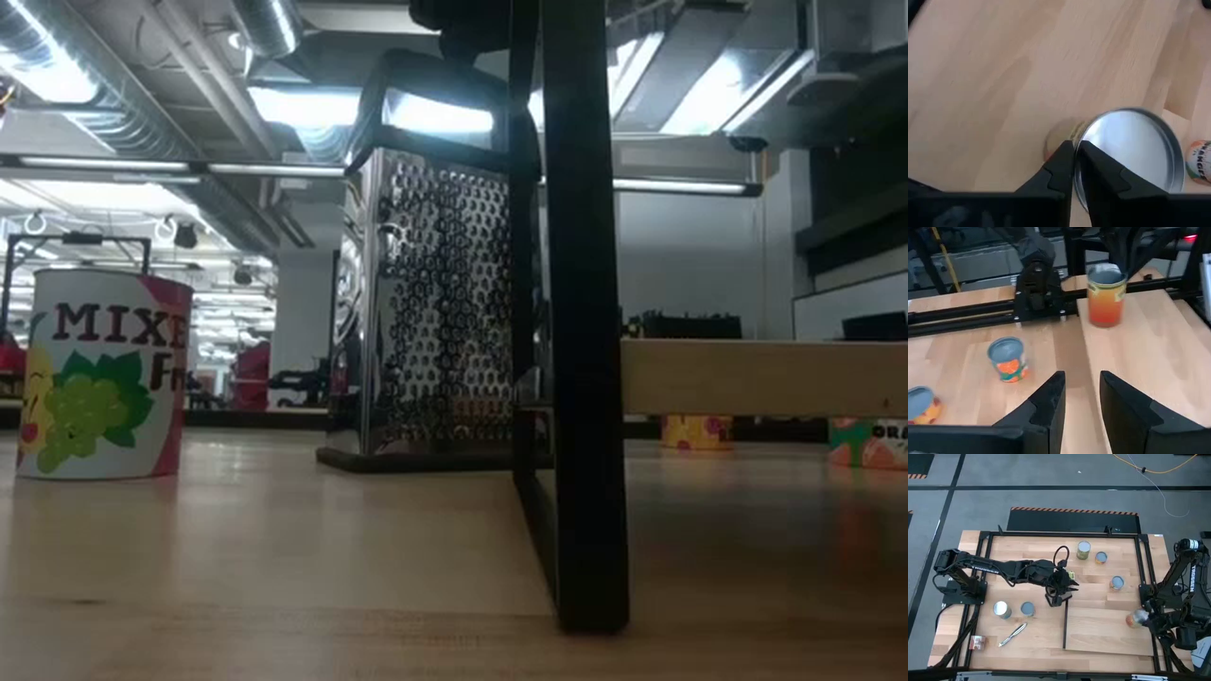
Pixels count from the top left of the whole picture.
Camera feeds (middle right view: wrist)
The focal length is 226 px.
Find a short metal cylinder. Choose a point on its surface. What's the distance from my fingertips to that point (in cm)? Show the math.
Where the fingertips would meet: pixel (1081, 379), depth ≈ 11.0 cm
Short metal cylinder: pixel (1106, 296), depth ≈ 38.1 cm
Forward = object depth - fingertip depth = 38.1 - 11.0 = 27.1 cm
Right of the fingertips ≈ 6.8 cm
Down from the fingertips ≈ -9.3 cm
Total distance = √(forward² + right² + down²) = √(27.1² + 6.8² + (-9.3)²) = 29.4 cm
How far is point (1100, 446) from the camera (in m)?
0.32
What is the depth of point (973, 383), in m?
0.42
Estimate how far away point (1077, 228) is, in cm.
34.3
